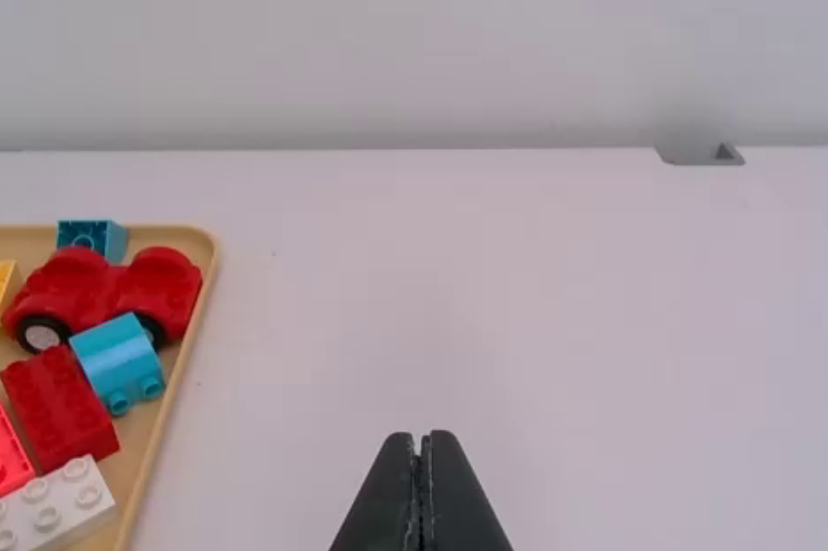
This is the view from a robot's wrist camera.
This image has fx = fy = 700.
Distance from the claw tips to the white block at [59, 507] is estimated at 248 mm.
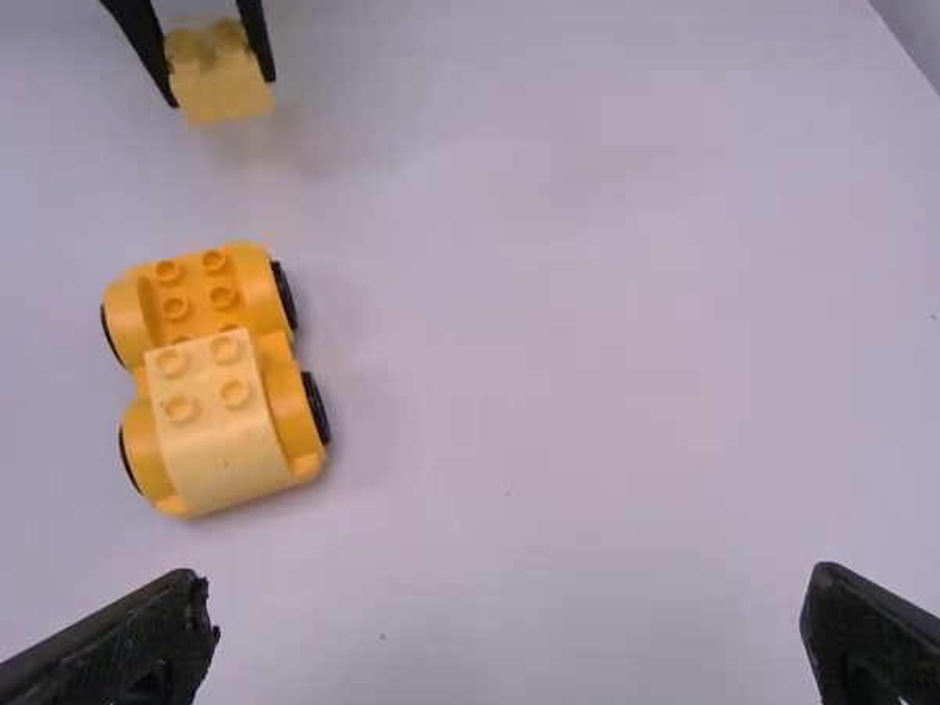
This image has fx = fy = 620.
Distance from the claw tips to the mounted yellow block at [216, 82] is estimated at 221 mm.
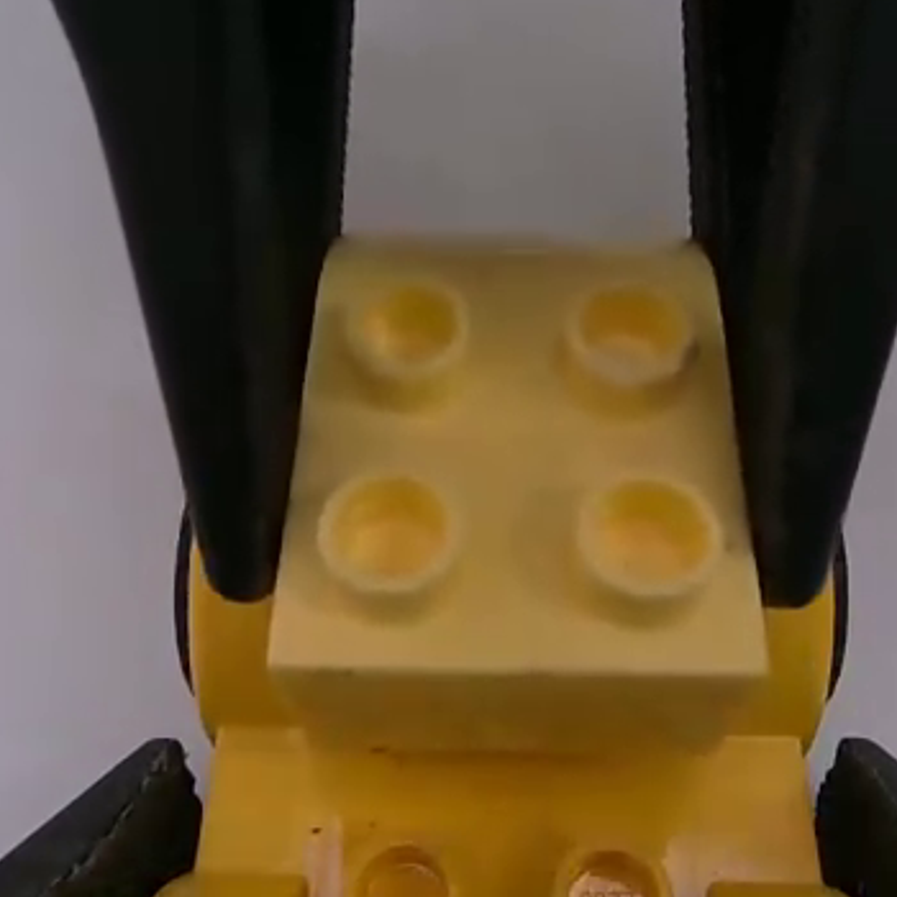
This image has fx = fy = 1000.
Distance from the claw tips to the yellow block at [521, 572] is estimated at 36 mm.
